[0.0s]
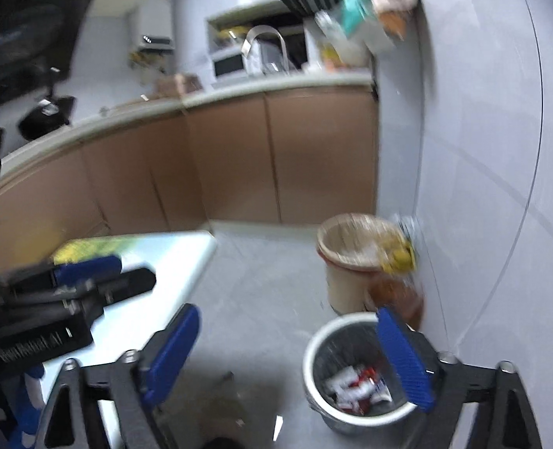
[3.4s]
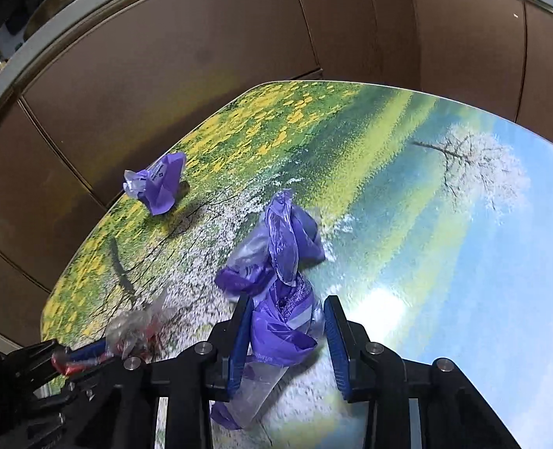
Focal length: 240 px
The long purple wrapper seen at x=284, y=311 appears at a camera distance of 10.1 cm.
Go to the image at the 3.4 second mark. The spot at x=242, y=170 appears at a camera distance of 23.5 cm.
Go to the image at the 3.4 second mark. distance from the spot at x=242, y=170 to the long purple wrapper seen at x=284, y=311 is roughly 16.6 cm
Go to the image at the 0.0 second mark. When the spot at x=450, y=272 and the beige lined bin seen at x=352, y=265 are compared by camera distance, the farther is the beige lined bin seen at x=352, y=265.
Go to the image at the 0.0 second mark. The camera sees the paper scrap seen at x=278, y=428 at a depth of 46.3 cm.
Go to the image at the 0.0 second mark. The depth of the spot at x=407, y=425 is 37.2 cm.
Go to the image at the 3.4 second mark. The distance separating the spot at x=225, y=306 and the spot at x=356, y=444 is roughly 11.4 cm.
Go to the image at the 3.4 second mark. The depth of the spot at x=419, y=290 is 11.3 cm.
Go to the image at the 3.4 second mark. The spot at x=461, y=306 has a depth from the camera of 9.7 cm.
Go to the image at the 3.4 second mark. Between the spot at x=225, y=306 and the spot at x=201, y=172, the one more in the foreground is the spot at x=225, y=306.
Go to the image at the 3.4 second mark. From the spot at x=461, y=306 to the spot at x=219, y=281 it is 14.0 cm.
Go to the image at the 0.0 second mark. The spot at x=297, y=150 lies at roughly 100.0 cm from the camera.
